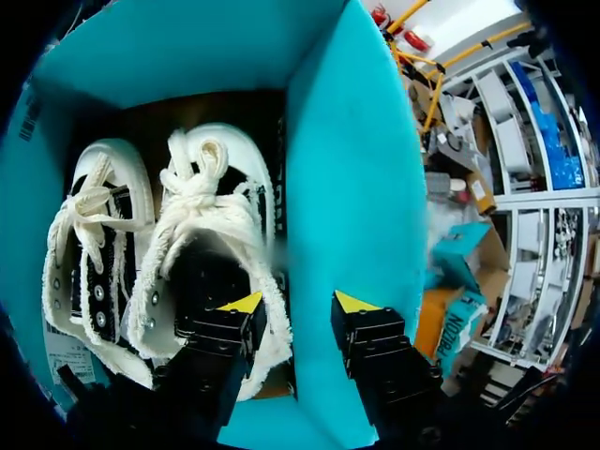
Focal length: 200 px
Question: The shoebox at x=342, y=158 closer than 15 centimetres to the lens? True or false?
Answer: True

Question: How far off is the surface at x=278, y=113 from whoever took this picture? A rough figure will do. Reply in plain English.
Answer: Close to 19 centimetres.

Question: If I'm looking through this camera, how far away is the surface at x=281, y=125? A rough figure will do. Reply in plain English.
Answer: The camera is 18 centimetres from the surface at x=281, y=125.

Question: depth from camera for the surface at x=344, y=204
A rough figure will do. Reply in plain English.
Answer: About 10 centimetres.

